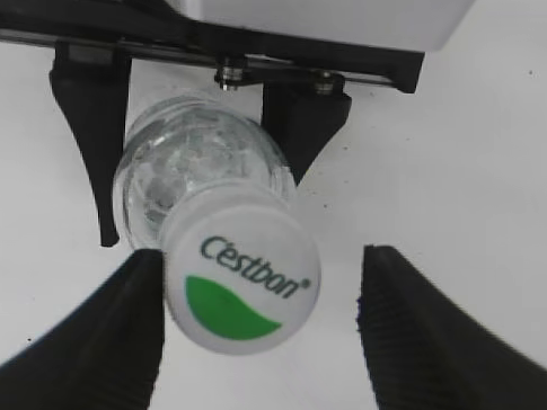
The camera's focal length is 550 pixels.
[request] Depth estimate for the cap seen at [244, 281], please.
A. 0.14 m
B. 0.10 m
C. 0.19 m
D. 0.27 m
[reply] B
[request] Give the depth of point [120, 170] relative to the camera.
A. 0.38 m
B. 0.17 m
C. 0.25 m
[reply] B
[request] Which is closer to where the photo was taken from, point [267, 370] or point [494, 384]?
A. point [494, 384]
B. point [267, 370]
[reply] A
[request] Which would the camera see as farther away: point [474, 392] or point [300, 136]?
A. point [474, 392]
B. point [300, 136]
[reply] B
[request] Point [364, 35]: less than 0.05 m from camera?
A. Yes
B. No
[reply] B
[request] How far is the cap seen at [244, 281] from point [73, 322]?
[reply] 0.03 m.
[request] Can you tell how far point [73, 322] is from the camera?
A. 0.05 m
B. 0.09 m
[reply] B
